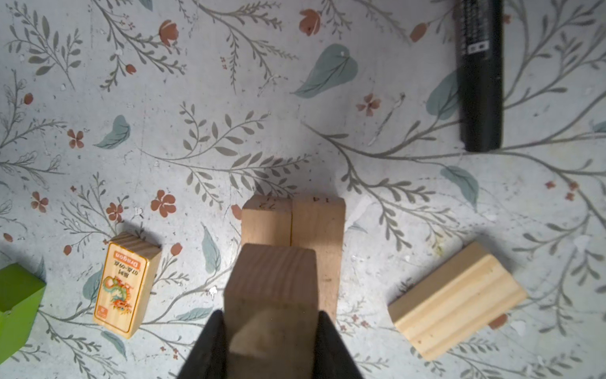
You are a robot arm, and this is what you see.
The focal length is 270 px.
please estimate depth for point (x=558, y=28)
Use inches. 5.1
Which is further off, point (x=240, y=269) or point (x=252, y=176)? point (x=252, y=176)
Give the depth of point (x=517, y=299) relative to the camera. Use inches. 5.8
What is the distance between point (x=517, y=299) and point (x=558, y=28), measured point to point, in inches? 4.7
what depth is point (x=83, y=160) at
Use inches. 6.1
